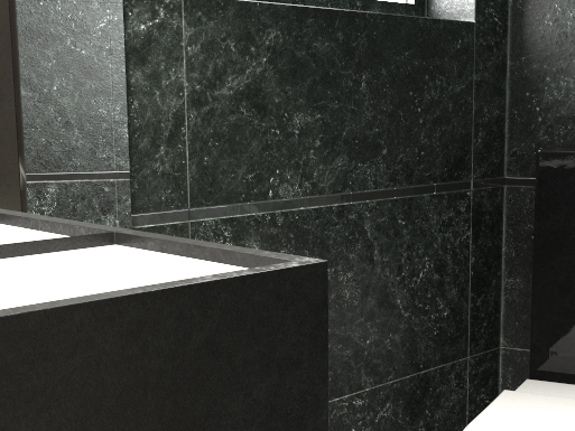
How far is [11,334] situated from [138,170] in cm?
89

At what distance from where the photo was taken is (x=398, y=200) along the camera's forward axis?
271 centimetres

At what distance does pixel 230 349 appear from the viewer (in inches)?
59.8

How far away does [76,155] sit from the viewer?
197 centimetres

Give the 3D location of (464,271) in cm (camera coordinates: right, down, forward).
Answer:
(54, 17, 295)

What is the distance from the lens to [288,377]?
1.61 meters

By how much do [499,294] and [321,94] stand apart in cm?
102

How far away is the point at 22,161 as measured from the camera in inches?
74.5

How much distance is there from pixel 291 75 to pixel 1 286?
95cm

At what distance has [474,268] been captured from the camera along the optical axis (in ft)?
9.79

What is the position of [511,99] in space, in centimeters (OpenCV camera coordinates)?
(70, -36, 302)

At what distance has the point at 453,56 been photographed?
2825mm

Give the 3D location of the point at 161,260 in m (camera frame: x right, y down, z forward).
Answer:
(-0.24, 0.09, 1.92)

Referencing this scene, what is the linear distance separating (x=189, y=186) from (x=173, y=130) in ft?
0.43

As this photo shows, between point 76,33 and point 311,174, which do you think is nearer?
point 76,33

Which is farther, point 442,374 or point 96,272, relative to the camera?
point 442,374

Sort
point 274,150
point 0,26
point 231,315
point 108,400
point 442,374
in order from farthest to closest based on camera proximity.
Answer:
1. point 442,374
2. point 274,150
3. point 0,26
4. point 231,315
5. point 108,400

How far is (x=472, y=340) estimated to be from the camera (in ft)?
9.87

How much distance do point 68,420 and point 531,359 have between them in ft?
5.94

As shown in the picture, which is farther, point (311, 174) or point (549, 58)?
point (549, 58)

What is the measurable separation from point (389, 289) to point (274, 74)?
2.36ft

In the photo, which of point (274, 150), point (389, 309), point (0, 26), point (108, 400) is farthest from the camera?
point (389, 309)

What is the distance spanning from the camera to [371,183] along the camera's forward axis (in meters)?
2.63
